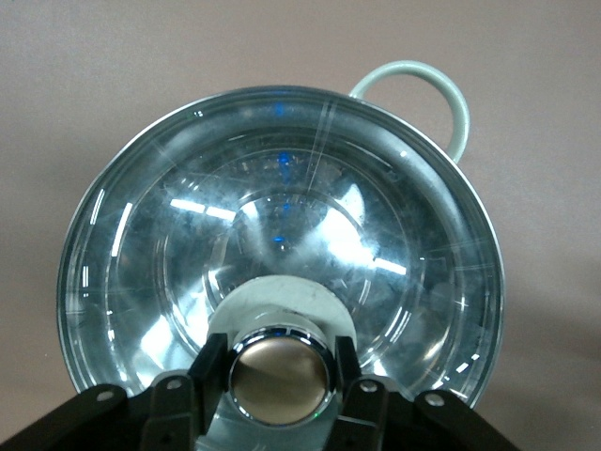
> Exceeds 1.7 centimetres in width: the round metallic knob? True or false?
true
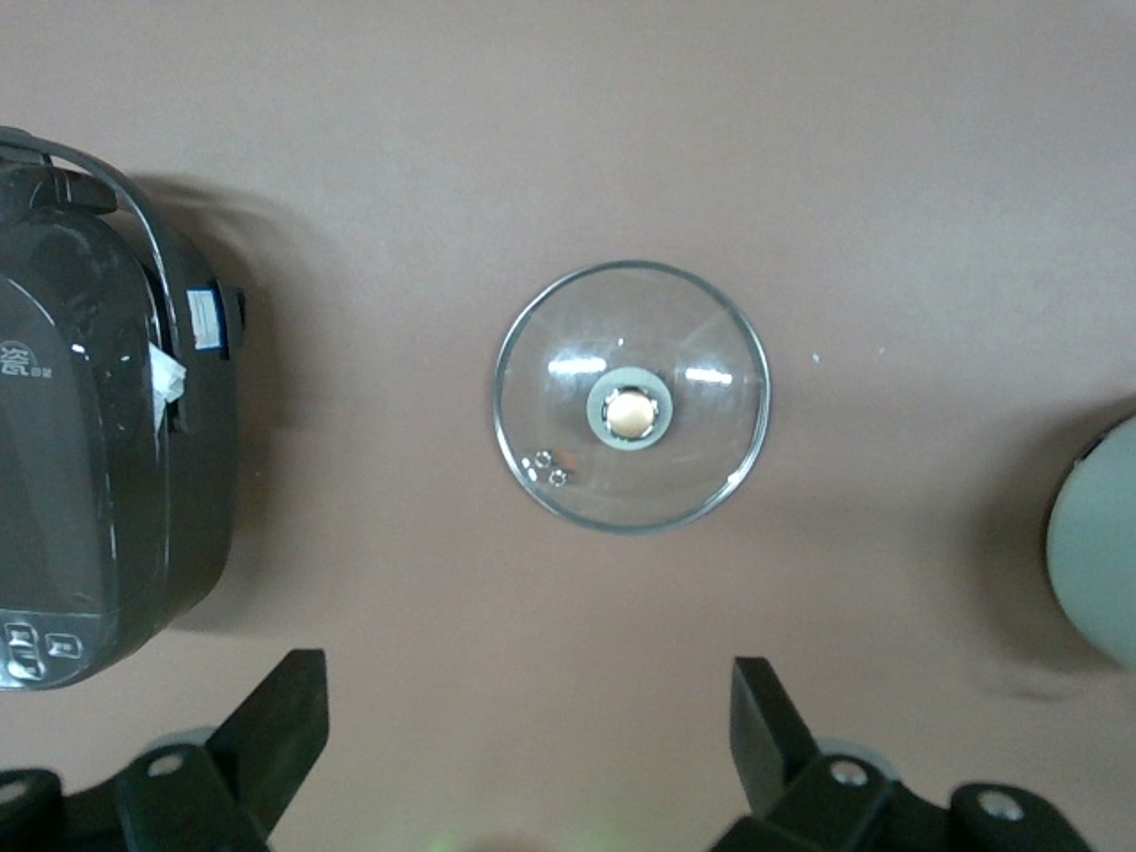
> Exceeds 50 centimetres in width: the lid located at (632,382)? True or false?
false
